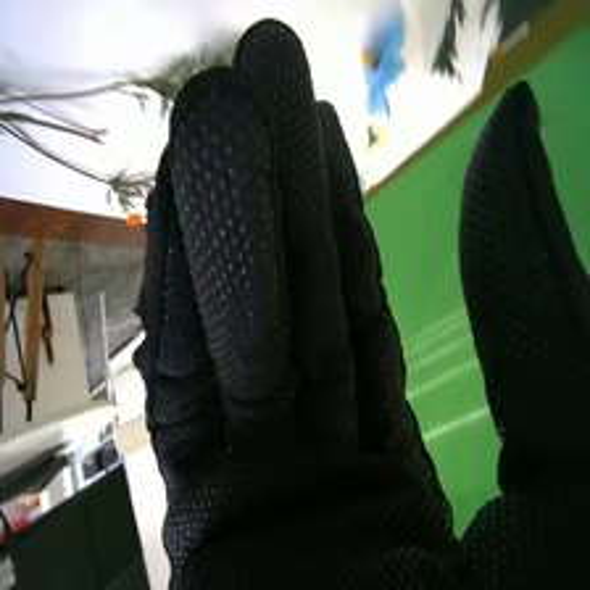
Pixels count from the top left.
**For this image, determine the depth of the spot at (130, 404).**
293.0 cm.

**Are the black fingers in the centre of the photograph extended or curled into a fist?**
Extended

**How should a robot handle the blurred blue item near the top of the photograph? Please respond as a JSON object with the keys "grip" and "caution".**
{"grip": "light pinch", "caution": "It appears delicate, so avoid crushing it."}

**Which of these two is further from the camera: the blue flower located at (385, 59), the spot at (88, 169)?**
The blue flower located at (385, 59).

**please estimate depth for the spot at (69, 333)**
188.9 cm.

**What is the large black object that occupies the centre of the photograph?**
A gloved hand or hand-shaped gripper

